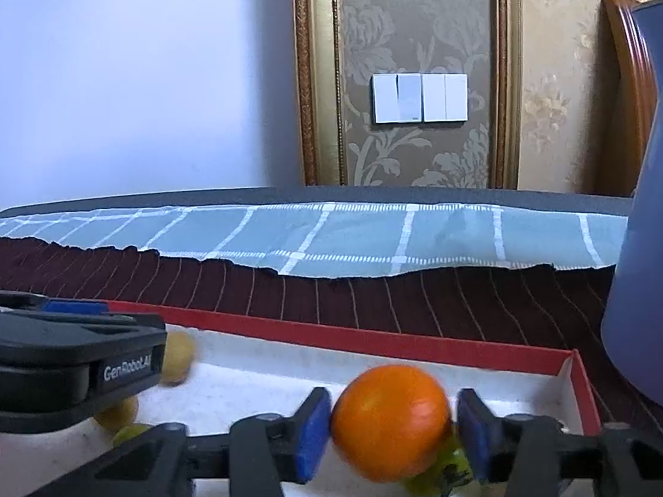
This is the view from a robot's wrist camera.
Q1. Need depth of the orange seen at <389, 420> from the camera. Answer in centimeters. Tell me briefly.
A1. From the lens, the orange seen at <389, 420> is about 12.0 cm away.

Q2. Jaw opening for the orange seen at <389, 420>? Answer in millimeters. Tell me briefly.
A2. The orange seen at <389, 420> is approximately 35 mm in width.

